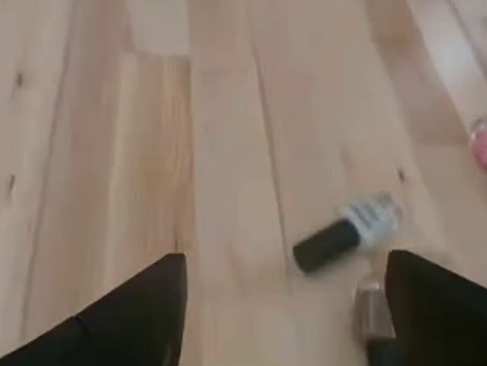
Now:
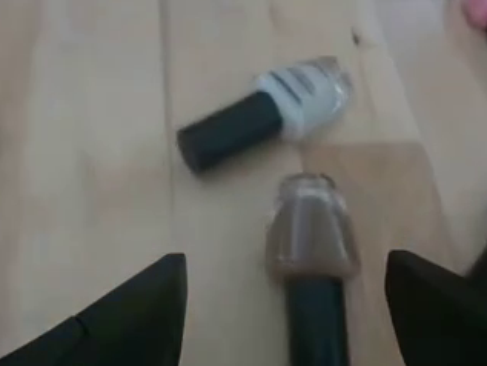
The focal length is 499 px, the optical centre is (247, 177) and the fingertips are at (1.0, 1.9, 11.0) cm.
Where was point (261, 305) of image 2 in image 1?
[350, 362]
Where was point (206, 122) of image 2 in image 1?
[310, 240]
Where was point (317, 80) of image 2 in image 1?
[380, 211]
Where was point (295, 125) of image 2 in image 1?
[367, 241]
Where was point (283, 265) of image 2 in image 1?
[365, 335]
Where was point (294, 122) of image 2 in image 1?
[366, 239]
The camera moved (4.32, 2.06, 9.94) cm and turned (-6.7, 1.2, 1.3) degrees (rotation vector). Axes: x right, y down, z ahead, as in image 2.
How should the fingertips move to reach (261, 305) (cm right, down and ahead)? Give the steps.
Same point in image 1: (350, 362)
Lens distortion: small
Without the rotation = (350, 362) rotated by (6.7, -1.2, -1.3) degrees = (339, 295)
Shift in x = 339 − 261 = 78 px
Pixels from centre = 339 − 247 = 92 px
Depth = (focal length × move right − pixels from centre × move ahead) / shift = (499 × 4.32 − 92 × 9.94) / 78 = (2155.68 − 914.48) / 78 = 1241.2 / 78 = 15.9 cm
Right of the camera = (x − centre x) × depth / focal length = (261 − 247) × 15.9 / 499 = 0.4 cm
Down from the camera = (y − centre y) × depth / focal length = (305 − 177) × 15.9 / 499 = 4.1 cm
From the fingertips = (right, down, depth) − fingertips = (0.4, 4.1, 15.9) − (1.0, 1.9, 11.0) = (-0.6, 2.2, 4.9) cm
Is that point where the fingertips would close? no
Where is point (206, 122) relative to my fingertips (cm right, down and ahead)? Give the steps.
Same point in image 1: (310, 240)
Lens distortion: small
Without the rotation = (310, 240) rotated by (6.7, -1.2, -1.3) degrees = (300, 180)
Shift in x = 300 − 206 = 94 px
Pixels from centre = 300 − 247 = 53 px
Depth = (focal length × move right − pixels from centre × move ahead) / shift = (499 × 4.32 − 53 × 9.94) / 94 = (2155.68 − 526.82) / 94 = 1628.86 / 94 = 17.3 cm
Right of the camera = (x − centre x) × depth / focal length = (206 − 247) × 17.3 / 499 = -1.4 cm
Down from the camera = (y − centre y) × depth / focal length = (122 − 177) × 17.3 / 499 = -1.9 cm
From the fingertips = (right, down, depth) − fingertips = (-1.4, -1.9, 17.3) − (1.0, 1.9, 11.0) = (-2.4, -3.8, 6.3) cm
Is that point where the fingertips would close? no
